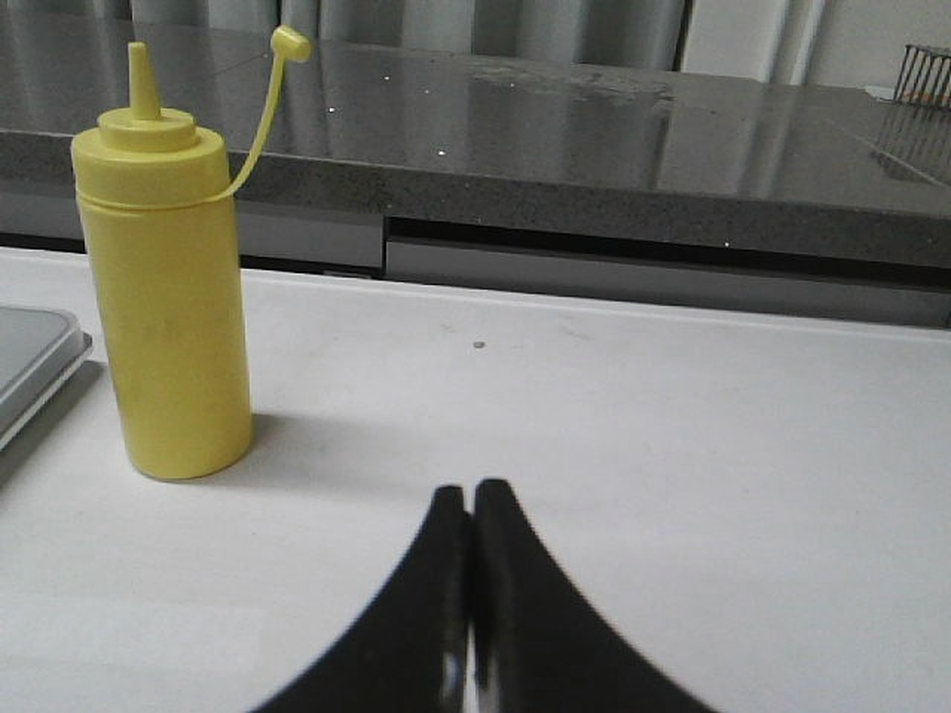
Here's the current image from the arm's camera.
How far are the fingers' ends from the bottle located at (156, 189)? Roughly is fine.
24 centimeters.
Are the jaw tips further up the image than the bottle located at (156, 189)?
No.
